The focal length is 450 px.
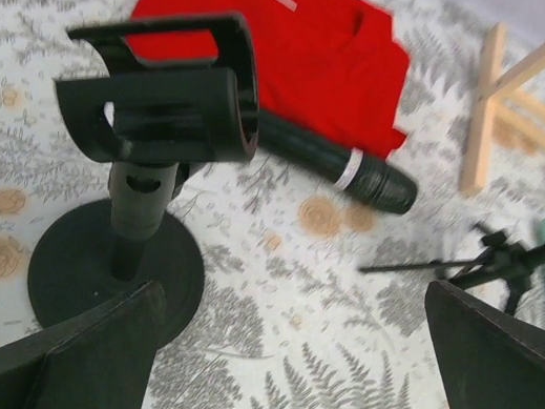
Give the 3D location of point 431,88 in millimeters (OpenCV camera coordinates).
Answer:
(183, -132, 513)

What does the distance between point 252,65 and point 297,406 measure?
267 millimetres

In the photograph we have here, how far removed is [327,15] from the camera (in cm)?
46.1

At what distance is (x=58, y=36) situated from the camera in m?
0.375

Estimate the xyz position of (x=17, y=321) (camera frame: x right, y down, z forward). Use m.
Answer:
(-0.159, 0.073, 0.288)

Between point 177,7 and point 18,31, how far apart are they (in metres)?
0.125

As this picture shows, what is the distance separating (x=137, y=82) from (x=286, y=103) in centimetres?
29.0

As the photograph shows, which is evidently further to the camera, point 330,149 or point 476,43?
point 476,43

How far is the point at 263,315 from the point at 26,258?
0.544ft

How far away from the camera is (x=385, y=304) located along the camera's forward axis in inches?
15.09

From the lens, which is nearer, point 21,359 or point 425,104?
point 21,359

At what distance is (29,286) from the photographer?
0.942ft

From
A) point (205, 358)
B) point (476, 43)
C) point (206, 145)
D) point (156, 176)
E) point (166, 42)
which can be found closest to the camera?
point (206, 145)

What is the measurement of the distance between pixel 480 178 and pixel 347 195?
15.3cm

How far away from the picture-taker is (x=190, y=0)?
16.21 inches

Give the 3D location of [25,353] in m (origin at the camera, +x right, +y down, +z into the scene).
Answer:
(-0.046, 0.028, 0.085)

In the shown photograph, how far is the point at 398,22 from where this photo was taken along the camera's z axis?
0.538 meters

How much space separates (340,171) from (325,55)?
12.6cm

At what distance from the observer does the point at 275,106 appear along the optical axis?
0.393 meters

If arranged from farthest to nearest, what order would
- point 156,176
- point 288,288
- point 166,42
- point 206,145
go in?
point 166,42 → point 288,288 → point 156,176 → point 206,145

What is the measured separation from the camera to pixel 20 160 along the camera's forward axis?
327 mm

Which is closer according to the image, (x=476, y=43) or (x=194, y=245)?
(x=194, y=245)

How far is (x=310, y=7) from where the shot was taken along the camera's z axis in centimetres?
45.9
